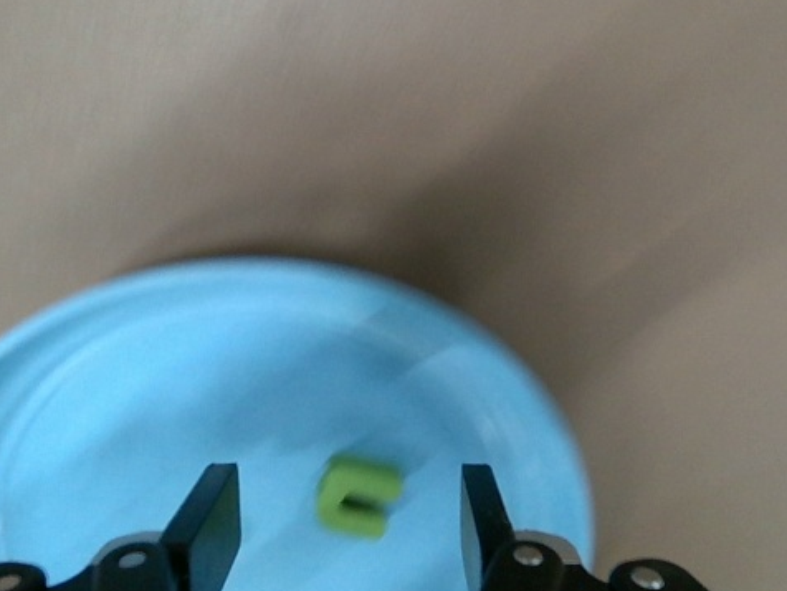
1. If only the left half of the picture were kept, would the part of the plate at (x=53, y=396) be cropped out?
no
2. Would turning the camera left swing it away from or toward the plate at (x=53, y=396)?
toward
